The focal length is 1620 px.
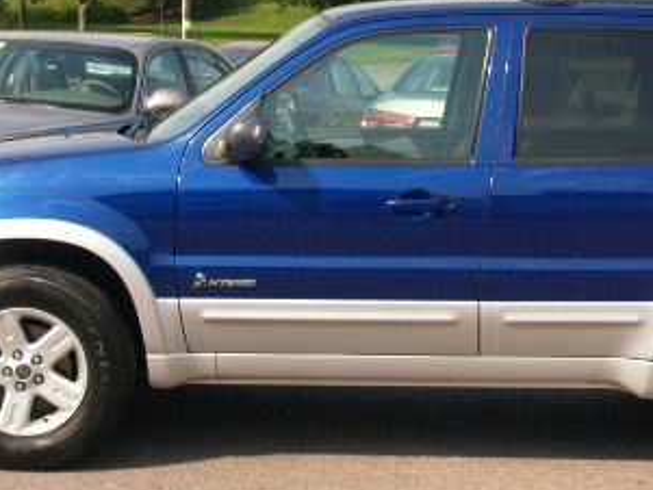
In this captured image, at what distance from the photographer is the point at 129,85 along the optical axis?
12.1 metres

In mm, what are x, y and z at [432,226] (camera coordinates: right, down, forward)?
(404, -70, 6136)

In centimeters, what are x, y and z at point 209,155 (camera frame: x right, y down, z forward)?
(-45, -35, 622)

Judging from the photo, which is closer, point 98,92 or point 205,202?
point 205,202

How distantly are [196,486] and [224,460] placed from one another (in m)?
0.39

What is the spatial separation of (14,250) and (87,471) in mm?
909

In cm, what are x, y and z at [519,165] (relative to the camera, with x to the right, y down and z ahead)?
(74, -30, 616)

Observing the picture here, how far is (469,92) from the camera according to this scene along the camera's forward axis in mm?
6276

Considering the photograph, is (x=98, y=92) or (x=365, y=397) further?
(x=98, y=92)

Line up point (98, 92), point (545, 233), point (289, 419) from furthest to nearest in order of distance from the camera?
point (98, 92) → point (289, 419) → point (545, 233)

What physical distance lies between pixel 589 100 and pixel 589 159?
0.80ft

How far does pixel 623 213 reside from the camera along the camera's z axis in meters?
6.11

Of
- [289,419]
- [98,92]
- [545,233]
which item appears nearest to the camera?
[545,233]

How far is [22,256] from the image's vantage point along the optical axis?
21.1 feet

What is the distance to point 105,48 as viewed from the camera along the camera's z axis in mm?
12418

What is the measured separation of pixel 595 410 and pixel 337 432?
4.30ft

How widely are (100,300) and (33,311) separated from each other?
0.26 m

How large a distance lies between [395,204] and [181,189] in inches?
32.2

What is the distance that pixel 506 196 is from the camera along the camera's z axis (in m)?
6.11

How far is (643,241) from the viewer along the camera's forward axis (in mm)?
6131

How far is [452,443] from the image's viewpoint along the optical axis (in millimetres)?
6870

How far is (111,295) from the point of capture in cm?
646

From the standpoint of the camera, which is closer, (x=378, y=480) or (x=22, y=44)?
(x=378, y=480)
